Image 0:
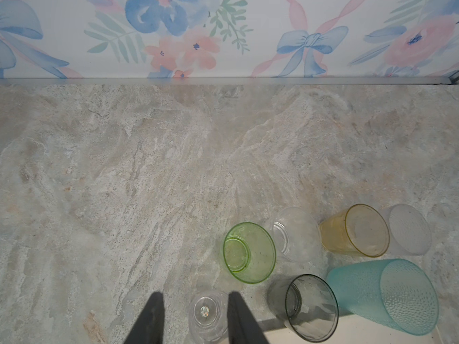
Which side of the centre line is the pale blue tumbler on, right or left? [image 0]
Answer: right
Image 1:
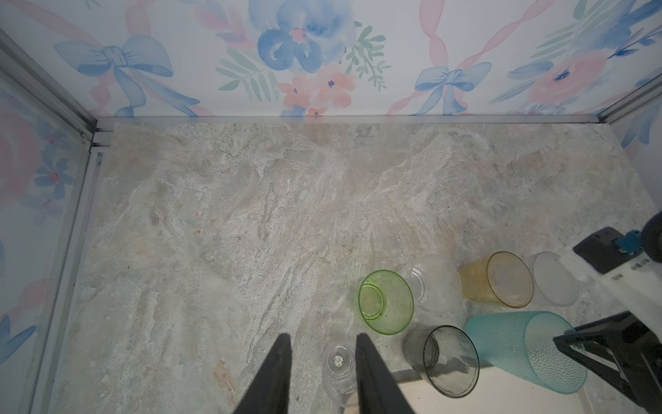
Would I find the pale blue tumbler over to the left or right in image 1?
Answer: right
